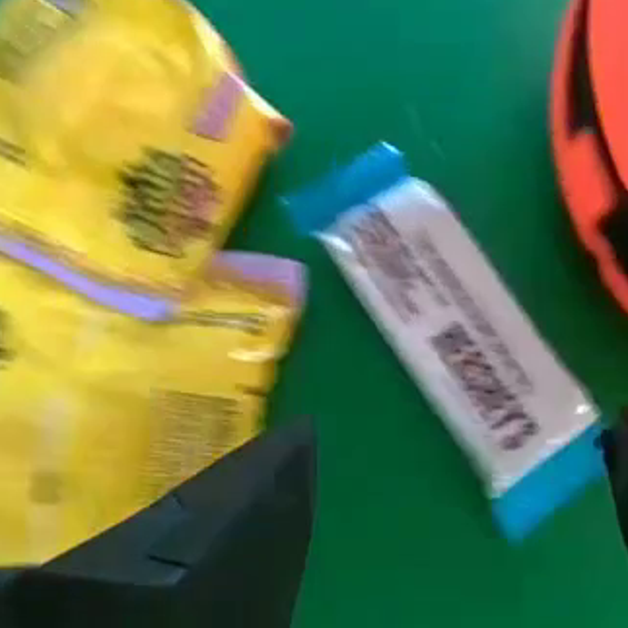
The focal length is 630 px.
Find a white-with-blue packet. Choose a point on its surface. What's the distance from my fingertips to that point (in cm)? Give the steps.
Where the fingertips would meet: at (471, 435), depth ≈ 10.9 cm
White-with-blue packet: at (446, 339), depth ≈ 14.4 cm
Ahead = object depth - fingertip depth = 14.4 - 10.9 = 3.5 cm
Right of the fingertips ≈ -0.2 cm
Down from the fingertips ≈ -1.6 cm
Total distance = sqrt(ahead^2 + right^2 + down^2) = sqrt(3.5^2 + (-0.2)^2 + (-1.6)^2) = 3.9 cm
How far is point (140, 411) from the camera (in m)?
0.12
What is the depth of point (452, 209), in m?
0.16
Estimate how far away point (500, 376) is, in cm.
14.3
